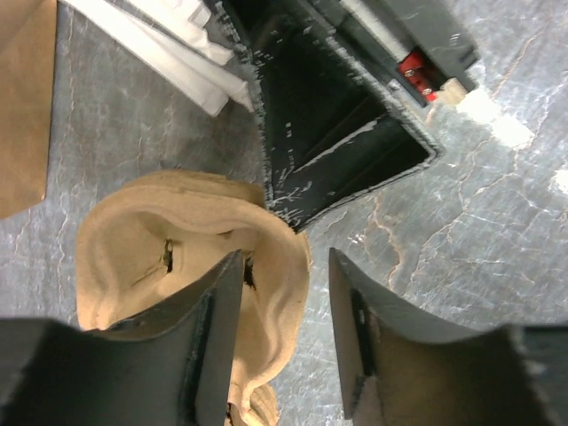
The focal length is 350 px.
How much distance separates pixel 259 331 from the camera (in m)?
0.179

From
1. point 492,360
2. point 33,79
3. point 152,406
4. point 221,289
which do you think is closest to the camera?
point 492,360

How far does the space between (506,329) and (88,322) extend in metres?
0.184

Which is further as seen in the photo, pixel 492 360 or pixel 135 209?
pixel 135 209

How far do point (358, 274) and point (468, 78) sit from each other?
0.067 metres

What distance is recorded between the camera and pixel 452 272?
0.787 feet

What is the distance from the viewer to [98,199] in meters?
0.221

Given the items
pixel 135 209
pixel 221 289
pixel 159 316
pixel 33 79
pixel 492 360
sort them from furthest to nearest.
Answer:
1. pixel 33 79
2. pixel 135 209
3. pixel 221 289
4. pixel 159 316
5. pixel 492 360

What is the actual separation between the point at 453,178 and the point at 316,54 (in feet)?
0.523

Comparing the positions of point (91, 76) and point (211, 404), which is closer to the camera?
point (211, 404)

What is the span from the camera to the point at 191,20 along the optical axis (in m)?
0.190

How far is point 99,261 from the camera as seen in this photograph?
161 mm

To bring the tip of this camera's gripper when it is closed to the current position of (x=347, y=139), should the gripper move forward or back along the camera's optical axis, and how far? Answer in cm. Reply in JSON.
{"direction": "back", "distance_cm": 3.5}

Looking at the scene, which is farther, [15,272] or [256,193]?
[15,272]

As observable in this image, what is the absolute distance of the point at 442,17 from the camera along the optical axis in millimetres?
89

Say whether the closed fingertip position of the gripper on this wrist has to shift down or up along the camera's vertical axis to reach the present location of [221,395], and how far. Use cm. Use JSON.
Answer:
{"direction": "down", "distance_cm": 3.1}

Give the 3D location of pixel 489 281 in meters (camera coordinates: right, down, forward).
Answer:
(0.141, 0.048, 0.243)

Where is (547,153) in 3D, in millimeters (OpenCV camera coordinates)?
(163, -38, 217)

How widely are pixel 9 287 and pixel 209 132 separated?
0.179 m

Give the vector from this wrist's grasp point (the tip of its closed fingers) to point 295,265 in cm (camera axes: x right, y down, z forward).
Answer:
(0.4, 0.4, 0.5)

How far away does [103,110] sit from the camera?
0.206 metres

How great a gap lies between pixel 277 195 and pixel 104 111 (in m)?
0.135

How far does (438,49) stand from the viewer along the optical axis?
0.094m

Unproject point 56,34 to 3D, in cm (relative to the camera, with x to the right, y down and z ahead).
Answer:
(-13.1, -10.1, 19.3)

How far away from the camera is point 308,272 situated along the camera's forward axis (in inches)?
6.23

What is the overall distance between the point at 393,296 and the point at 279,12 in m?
0.080

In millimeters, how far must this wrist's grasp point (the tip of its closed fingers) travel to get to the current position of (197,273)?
76
